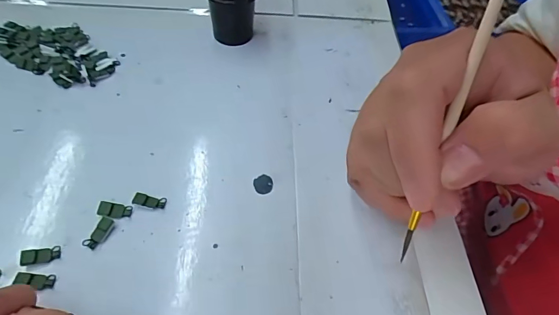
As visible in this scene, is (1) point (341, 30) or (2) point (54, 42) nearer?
(2) point (54, 42)

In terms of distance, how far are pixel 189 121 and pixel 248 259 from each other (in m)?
0.09

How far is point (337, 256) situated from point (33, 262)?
5.17 inches

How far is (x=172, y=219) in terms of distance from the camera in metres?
0.18

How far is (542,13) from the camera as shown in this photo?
12.06 inches

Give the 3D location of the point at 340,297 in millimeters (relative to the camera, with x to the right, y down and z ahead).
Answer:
(26, 60, 167)

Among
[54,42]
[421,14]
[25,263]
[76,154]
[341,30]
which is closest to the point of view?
[25,263]

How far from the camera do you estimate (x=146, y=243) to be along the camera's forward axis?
0.18 m

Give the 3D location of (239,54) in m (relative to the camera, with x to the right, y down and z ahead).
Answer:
(-0.027, -0.069, 0.261)

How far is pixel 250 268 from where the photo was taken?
0.17 m

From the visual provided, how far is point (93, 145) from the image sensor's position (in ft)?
0.68

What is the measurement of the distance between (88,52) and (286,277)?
0.19 m

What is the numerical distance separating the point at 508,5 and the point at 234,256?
1215mm

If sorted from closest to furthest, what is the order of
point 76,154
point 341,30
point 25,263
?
point 25,263
point 76,154
point 341,30

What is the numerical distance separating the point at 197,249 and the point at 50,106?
0.416 ft

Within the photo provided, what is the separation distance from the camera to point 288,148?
216mm

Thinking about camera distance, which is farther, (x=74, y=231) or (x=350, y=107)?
(x=350, y=107)

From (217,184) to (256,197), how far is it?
0.02m

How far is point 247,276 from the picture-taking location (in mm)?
169

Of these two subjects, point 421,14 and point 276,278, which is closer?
point 276,278

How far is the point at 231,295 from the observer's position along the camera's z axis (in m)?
0.16

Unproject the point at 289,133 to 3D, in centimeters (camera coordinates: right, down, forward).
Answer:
(0.6, -1.4, 22.4)

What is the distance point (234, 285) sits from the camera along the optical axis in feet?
0.54
